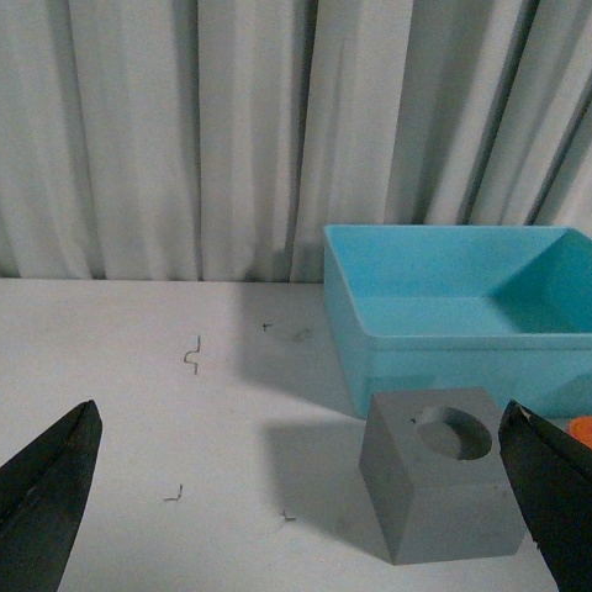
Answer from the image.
How far forward of the tool tip is the gray cube, along the tool axis? I need it in inches. Leave out the unit.
Answer:
4.9
Where is the gray cube left-right relative to the gripper fingers, and how far? I need it in inches. Leave out the unit. Count right as positive.
Answer:
+4.6
Point the gripper at the gray cube: going by the camera picture, up or down?
Answer:
down
